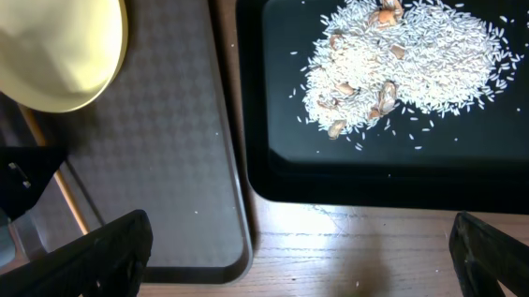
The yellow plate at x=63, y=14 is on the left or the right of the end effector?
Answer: Left
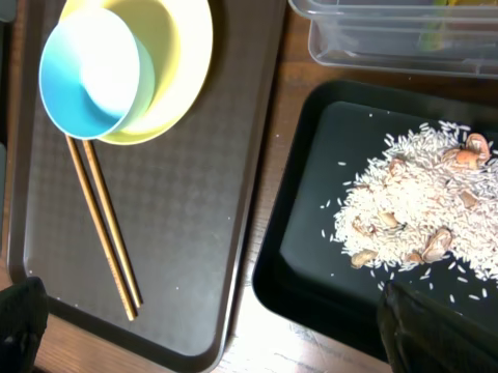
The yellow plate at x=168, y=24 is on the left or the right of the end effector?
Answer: Left
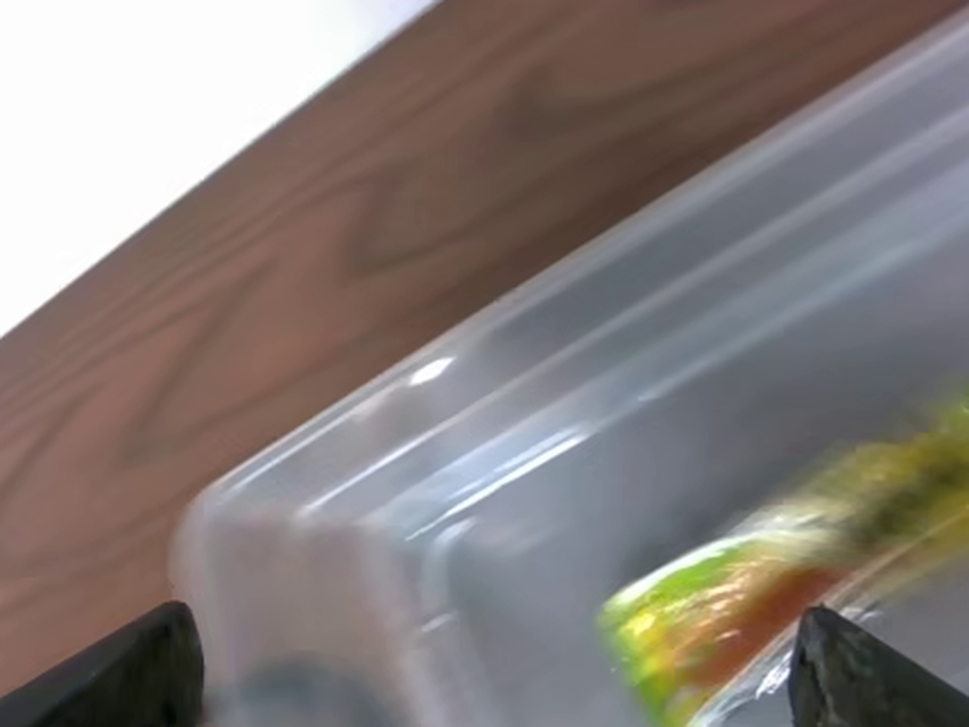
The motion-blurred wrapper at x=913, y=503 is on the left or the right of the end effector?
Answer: Right
